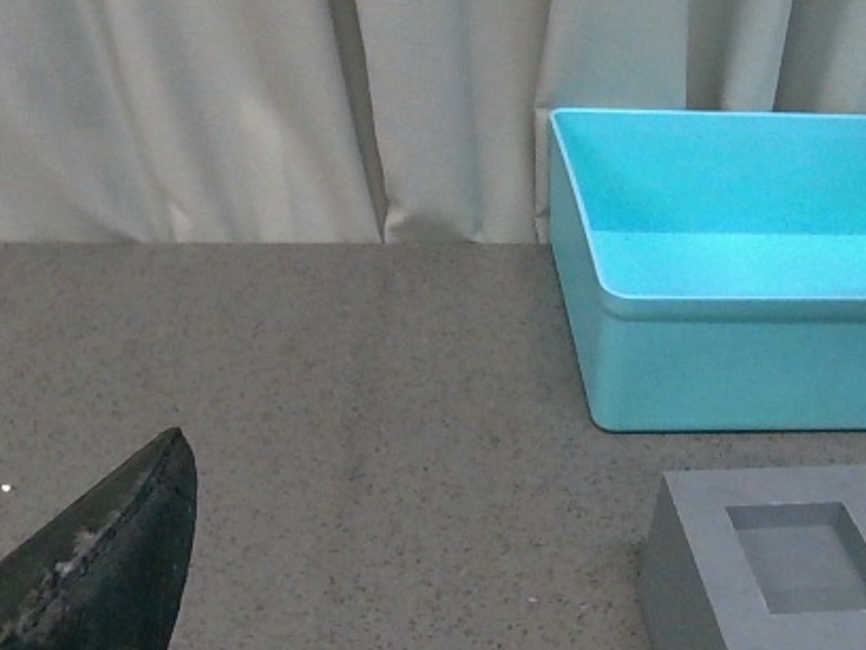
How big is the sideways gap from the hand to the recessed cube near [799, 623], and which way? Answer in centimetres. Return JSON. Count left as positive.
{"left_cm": -10.9}
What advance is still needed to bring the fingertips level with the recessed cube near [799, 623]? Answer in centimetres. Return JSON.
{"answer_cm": 11.7}
